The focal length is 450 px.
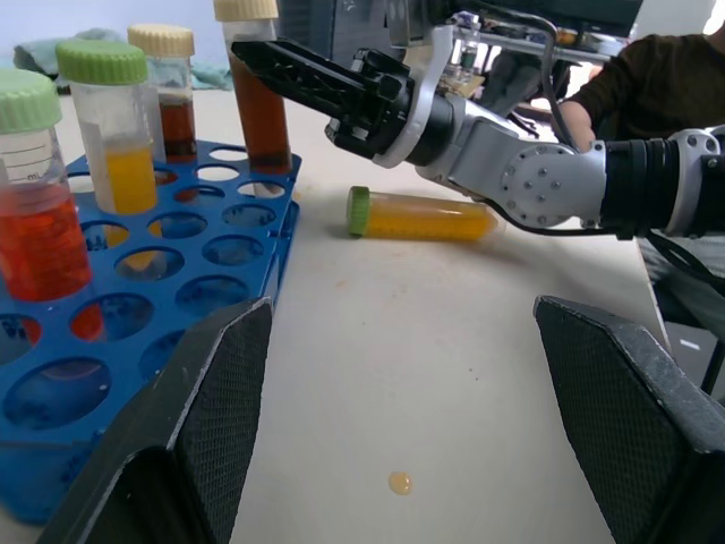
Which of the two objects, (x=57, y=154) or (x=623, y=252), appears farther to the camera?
(x=623, y=252)

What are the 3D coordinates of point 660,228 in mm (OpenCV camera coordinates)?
(196, -31, 292)

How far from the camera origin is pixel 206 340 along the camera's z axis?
74 mm

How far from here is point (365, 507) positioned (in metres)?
0.164

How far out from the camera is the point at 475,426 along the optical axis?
200mm

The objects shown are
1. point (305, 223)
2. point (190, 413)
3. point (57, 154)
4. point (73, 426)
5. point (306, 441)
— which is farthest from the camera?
point (305, 223)

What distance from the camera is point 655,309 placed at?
290mm

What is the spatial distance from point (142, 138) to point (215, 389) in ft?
0.637

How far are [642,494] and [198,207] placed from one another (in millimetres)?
236

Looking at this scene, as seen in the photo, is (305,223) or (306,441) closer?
(306,441)

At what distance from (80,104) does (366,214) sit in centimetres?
18.4

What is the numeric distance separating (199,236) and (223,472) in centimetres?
17.1

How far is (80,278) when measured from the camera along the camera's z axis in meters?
0.179

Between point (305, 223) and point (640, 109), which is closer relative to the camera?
point (305, 223)

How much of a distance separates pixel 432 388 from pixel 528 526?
0.232 feet

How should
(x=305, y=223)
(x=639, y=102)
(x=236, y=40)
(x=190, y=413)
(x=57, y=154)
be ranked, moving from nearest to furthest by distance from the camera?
(x=190, y=413), (x=57, y=154), (x=236, y=40), (x=305, y=223), (x=639, y=102)

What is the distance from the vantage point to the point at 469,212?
1.130 feet

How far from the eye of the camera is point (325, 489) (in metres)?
0.167

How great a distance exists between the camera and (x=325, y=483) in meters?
0.169

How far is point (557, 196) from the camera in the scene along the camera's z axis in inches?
11.61

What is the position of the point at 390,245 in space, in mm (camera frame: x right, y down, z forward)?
(19, -21, 327)

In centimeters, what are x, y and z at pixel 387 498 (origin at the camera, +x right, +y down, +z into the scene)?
(0.9, 8.4, 16.8)

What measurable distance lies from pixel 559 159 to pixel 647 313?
0.115 meters
